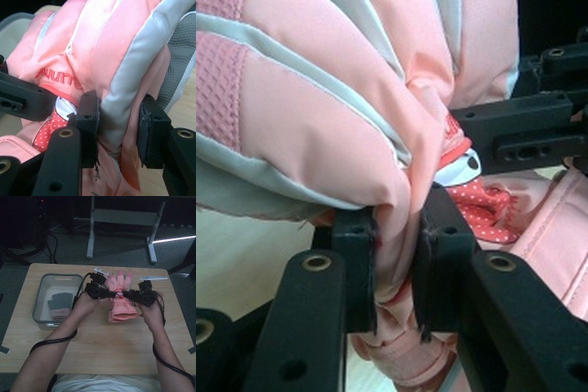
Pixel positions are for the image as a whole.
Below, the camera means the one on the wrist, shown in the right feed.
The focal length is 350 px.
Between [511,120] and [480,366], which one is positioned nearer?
[480,366]

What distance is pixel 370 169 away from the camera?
0.254 ft

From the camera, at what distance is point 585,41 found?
5.77 inches

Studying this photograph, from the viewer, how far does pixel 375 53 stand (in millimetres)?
80

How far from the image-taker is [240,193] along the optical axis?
0.077m

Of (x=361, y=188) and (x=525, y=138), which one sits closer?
(x=361, y=188)

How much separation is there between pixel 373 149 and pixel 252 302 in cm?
19.0

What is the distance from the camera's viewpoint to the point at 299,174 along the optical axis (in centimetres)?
7.3

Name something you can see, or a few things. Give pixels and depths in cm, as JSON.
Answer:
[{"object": "glove", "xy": [294, 123], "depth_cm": 7.1}]

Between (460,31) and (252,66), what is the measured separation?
5.8 centimetres

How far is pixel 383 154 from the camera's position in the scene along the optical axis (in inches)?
3.13

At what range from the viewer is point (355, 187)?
7.8 centimetres

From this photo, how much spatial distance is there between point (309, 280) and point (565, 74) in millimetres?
118

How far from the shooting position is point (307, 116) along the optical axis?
7.2 cm

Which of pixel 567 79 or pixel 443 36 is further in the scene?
pixel 567 79

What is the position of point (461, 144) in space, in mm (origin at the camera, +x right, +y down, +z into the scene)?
(19, -14, 102)

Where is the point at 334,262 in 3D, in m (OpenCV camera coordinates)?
(-0.011, 0.013, 0.068)

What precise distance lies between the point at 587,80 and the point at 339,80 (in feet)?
0.327
